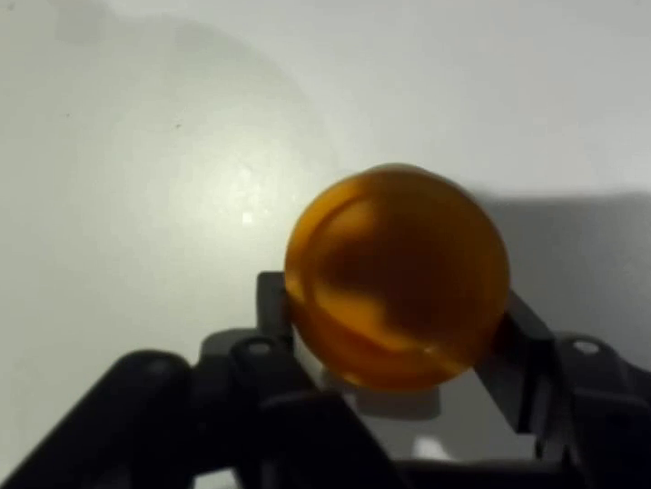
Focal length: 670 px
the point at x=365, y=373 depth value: 15.3 centimeters
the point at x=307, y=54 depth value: 23.1 centimeters
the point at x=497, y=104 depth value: 22.6 centimeters
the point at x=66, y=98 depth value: 24.1 centimeters
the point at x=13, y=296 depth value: 24.7 centimeters
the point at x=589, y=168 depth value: 22.4 centimeters
